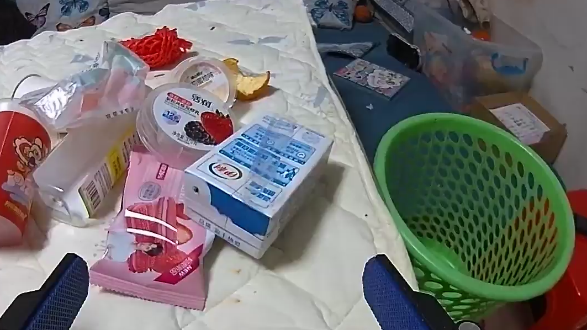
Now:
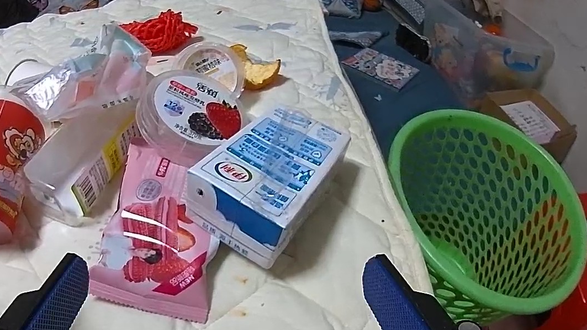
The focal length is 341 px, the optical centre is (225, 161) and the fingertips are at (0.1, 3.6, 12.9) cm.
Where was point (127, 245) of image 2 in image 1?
[131, 240]
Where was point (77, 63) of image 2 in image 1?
[82, 77]
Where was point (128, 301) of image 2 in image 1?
[132, 291]
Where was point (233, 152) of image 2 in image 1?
[225, 154]
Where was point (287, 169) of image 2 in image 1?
[274, 168]
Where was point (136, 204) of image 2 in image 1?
[138, 203]
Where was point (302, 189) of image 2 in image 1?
[287, 184]
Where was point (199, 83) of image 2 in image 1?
[194, 95]
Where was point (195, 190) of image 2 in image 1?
[192, 188]
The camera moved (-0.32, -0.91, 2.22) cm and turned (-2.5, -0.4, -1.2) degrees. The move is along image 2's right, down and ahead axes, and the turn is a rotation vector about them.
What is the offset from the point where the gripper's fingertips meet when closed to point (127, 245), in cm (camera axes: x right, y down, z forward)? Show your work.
In image 1: (131, 240)
Lens distortion: small
With the camera's turn undone = (131, 240) rotated by (2.5, 0.4, 1.2) degrees = (133, 222)
Shift in y = 222 − 245 = -23 px
Pixels from centre = 222 − 161 = 61 px
Depth = (focal length × move down − pixels from centre × move ahead) / shift = (341 × (-0.91) − 61 × 2.22) / (-23) = (-310.31 − 135.42) / (-23) = -445.73 / (-23) = 19.4 cm
Right of the camera ≈ -5.8 cm
Down from the camera ≈ 5.0 cm
From the fingertips = (right, down, depth) − fingertips = (-5.8, 5.0, 19.4) − (0.1, 3.6, 12.9) = (-5.9, 1.4, 6.5) cm
Between the fingers? no
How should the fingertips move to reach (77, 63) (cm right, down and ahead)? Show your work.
In image 1: (82, 77)
Lens distortion: too large to triangulate
Depth ≈ 22.8 cm
Right of the camera ≈ -11.0 cm
Down from the camera ≈ -7.3 cm
From the fingertips = (right, down, depth) − fingertips = (-11.0, -7.3, 22.8) − (0.1, 3.6, 12.9) = (-11.1, -10.9, 9.9) cm
Between the fingers? no
